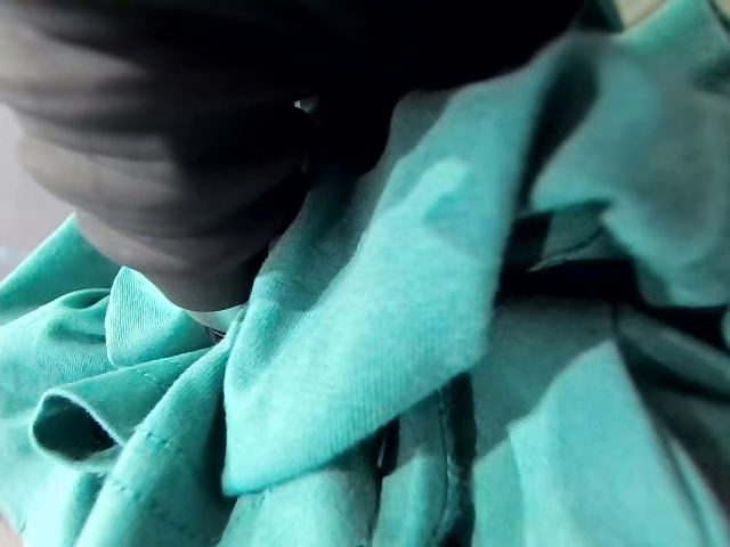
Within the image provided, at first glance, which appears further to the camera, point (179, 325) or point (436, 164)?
point (179, 325)

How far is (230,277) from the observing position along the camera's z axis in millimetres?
70

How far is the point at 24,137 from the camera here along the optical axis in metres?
0.05

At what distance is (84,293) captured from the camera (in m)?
0.10

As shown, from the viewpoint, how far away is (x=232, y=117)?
5.5 centimetres

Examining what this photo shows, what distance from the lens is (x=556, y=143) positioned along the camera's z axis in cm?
4.9

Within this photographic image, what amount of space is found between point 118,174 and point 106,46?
2.0 cm

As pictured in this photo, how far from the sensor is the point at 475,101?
0.162 ft

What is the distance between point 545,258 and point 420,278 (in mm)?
22

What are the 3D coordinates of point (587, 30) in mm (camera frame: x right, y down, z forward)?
(38, -42, 55)

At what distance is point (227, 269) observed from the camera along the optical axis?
0.07 m

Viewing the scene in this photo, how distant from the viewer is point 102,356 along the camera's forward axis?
0.10m

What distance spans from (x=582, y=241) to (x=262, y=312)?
0.05 m

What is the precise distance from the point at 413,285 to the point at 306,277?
2.1 centimetres

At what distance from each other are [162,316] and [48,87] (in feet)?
0.19

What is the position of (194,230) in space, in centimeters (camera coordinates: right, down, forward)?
(-3.0, -1.0, 6.3)

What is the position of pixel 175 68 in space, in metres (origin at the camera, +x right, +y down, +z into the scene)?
(-0.024, -0.029, 0.045)

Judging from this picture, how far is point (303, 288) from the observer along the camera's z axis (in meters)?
0.06

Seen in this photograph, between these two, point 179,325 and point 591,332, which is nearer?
point 591,332

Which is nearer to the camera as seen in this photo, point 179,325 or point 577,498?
point 577,498

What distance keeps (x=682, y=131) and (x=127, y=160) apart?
80 millimetres
